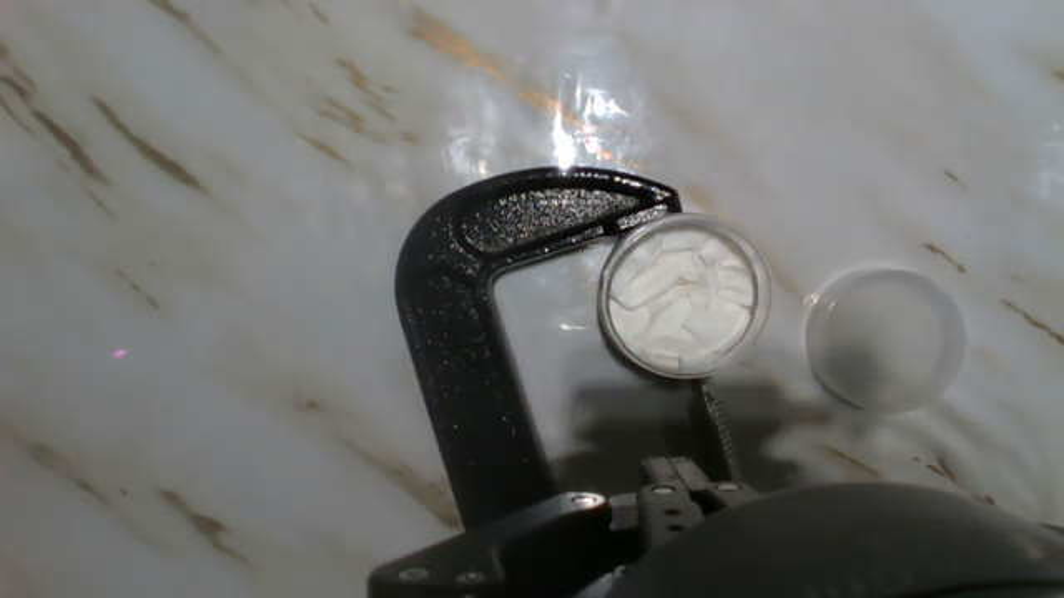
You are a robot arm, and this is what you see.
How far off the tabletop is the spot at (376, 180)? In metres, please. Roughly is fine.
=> 0.00
